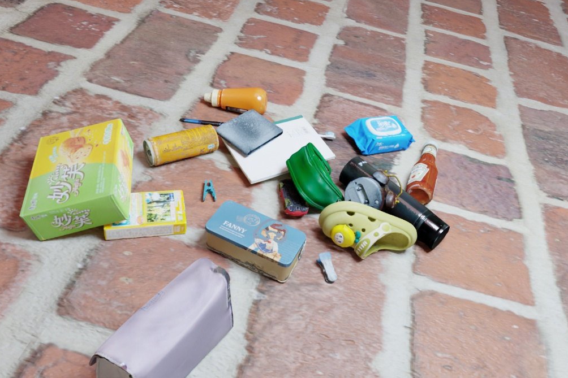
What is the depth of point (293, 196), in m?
1.030
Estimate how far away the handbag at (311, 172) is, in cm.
105.1
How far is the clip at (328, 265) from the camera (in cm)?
93.7
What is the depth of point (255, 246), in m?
0.900
